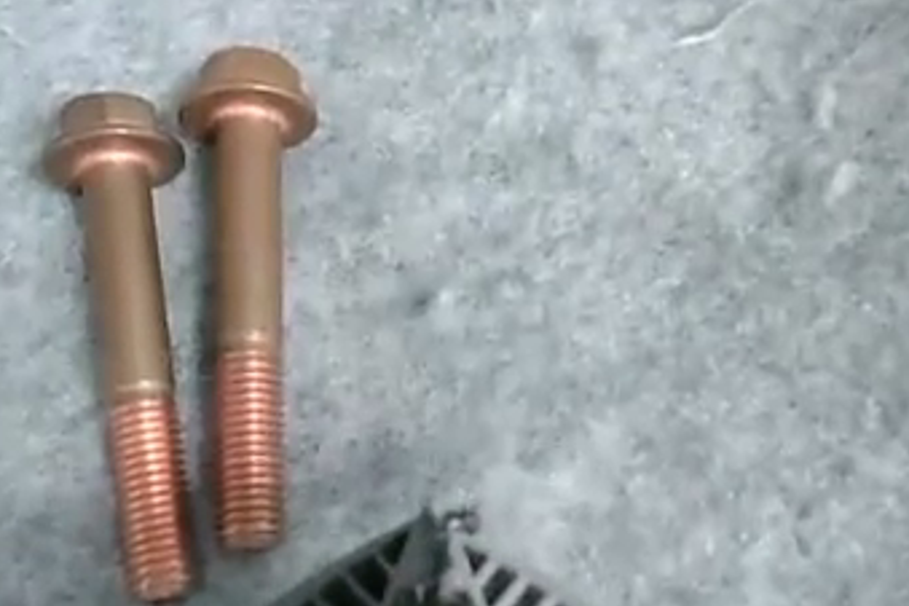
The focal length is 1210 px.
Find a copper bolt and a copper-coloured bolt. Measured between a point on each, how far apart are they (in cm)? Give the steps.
Copper bolt: pixel (111, 156), depth ≈ 17.8 cm
Copper-coloured bolt: pixel (253, 111), depth ≈ 18.0 cm
Offset across the image ≈ 2.2 cm
Depth offset = 18.0 - 17.8 = 0.2 cm
Straight-line distance = sqrt(offset across the image^2 + depth offset^2) = sqrt(2.2^2 + 0.2^2) = 2.2 cm
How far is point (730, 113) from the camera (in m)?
0.190
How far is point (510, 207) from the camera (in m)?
0.185
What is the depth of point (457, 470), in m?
0.170
